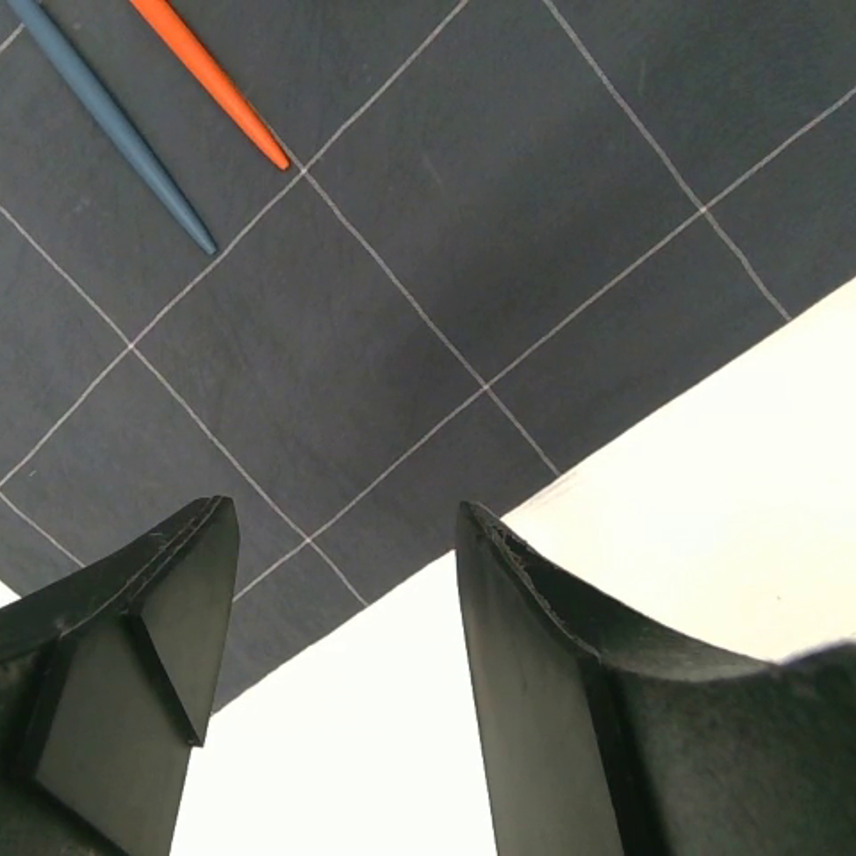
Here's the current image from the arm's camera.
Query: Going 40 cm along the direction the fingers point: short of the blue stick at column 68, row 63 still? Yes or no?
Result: No
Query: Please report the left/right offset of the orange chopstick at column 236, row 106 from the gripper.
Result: 4 cm to the left, more or less.
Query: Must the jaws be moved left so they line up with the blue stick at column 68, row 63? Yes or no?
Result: Yes
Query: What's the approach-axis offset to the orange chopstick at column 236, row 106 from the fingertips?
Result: 14 cm along the approach axis.
